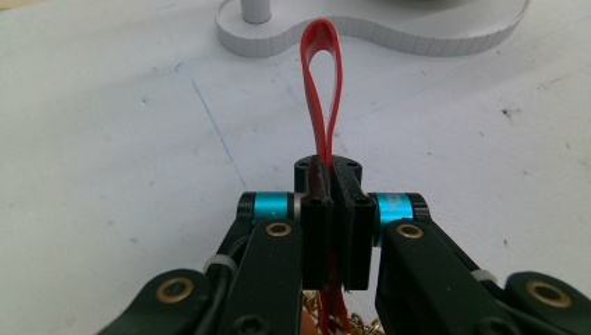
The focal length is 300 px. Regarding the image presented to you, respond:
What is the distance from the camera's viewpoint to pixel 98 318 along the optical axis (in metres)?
0.130

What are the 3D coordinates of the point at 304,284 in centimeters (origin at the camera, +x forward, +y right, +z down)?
(8.4, 0.2, 3.2)

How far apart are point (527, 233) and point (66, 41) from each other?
1.047ft

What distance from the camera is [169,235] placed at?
14.9 cm

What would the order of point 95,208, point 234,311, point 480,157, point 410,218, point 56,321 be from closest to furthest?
point 234,311
point 410,218
point 56,321
point 95,208
point 480,157

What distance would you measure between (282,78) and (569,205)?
0.592 ft

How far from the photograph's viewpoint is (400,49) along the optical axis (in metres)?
0.216

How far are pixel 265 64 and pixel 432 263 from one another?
17.9 cm

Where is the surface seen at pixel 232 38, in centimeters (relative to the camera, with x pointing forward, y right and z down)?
(20.6, -4.4, -8.8)

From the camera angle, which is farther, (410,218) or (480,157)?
(480,157)

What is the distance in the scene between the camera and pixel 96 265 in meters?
0.141

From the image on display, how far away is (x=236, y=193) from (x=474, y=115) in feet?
0.510

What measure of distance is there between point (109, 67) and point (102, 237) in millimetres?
122

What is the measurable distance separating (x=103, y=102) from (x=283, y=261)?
18.6 cm

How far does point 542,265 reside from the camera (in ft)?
0.481

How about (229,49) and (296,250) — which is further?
(229,49)

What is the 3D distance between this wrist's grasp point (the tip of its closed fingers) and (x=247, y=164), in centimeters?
6.8

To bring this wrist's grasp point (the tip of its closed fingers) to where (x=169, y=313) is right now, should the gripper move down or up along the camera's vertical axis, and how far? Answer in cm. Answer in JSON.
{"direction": "down", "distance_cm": 1.7}

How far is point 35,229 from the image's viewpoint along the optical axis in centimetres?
15.0

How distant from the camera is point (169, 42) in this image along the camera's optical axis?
218 mm

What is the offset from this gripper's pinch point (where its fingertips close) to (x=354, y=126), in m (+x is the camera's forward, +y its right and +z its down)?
(0.070, 0.026, -0.032)

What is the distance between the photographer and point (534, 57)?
218 mm

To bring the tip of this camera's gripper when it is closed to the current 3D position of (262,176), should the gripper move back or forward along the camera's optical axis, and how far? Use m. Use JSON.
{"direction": "forward", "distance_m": 0.052}

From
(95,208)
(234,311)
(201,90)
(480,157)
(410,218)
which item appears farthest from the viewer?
(201,90)

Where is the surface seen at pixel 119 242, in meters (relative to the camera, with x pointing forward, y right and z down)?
(0.147, -0.086, 0.036)

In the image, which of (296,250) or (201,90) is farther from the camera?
(201,90)

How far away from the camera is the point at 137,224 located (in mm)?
151
